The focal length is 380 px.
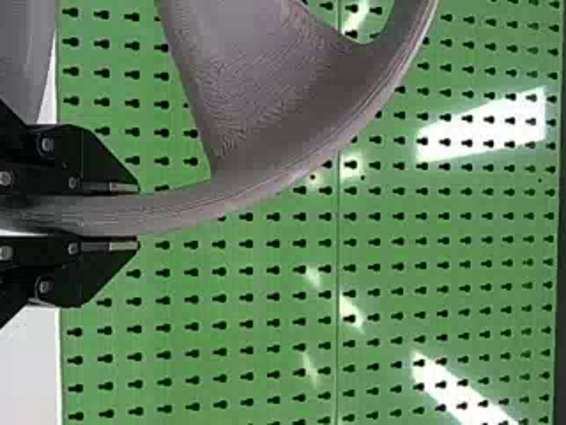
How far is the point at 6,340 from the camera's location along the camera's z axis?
0.62m

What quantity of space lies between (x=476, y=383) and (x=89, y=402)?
748 mm

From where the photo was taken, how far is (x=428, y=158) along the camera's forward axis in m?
0.76

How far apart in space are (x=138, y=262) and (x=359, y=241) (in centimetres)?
40.6

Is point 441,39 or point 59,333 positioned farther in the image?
point 441,39

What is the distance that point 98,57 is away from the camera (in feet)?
2.19

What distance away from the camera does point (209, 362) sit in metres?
0.69

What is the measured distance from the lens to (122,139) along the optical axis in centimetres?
67.0

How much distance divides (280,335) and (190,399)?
19.7 centimetres

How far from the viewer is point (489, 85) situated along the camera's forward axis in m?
0.78

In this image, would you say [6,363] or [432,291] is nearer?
[6,363]

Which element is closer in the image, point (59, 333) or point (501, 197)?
point (59, 333)

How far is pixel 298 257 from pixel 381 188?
0.21m

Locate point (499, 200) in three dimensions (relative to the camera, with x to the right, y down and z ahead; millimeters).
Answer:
(451, -24, 782)

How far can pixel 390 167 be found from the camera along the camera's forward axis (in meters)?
0.74

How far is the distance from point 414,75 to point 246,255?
0.48 metres

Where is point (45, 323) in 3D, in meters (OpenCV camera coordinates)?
(-0.396, 0.184, 0.635)

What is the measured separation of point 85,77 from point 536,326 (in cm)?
101.3

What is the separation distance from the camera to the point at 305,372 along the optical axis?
0.72 meters

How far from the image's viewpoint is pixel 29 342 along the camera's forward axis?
0.63 meters

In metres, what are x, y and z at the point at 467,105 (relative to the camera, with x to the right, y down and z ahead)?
(0.377, -0.219, 0.771)
